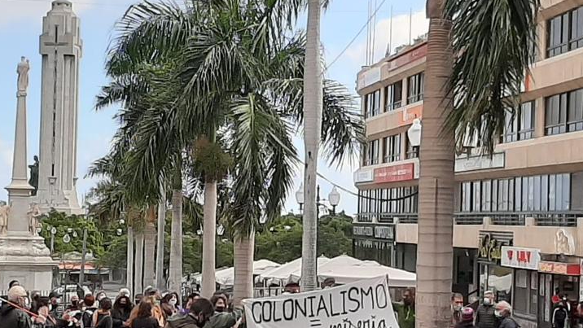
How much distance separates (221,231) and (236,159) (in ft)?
46.6

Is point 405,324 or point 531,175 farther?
point 531,175

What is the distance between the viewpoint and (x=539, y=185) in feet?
148

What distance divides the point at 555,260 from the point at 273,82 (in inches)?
854

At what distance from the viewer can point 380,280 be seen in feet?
48.1

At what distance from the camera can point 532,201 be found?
45687 mm

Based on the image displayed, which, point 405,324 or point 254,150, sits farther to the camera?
point 254,150

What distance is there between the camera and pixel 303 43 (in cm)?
2434

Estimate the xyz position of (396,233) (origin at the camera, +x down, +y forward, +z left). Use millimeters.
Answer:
(3612, 60728, -5394)

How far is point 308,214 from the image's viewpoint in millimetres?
18918

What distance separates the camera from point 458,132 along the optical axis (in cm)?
1032

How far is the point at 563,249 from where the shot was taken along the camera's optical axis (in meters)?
40.4

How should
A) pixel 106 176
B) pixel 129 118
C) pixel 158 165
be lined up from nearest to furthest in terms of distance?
pixel 158 165
pixel 129 118
pixel 106 176

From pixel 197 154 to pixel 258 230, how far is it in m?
3.20

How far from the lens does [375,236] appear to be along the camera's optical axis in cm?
6165

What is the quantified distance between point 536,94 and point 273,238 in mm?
27049

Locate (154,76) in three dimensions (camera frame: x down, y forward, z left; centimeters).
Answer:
(-219, 2956, 345)

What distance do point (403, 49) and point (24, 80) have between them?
763 inches

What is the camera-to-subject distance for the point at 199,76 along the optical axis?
2283 centimetres

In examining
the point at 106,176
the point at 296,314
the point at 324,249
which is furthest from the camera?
the point at 324,249

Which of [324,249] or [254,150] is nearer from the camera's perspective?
[254,150]

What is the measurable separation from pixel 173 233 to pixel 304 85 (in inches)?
595

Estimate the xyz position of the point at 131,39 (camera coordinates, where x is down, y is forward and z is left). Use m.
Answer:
(-2.88, 27.24, 3.70)
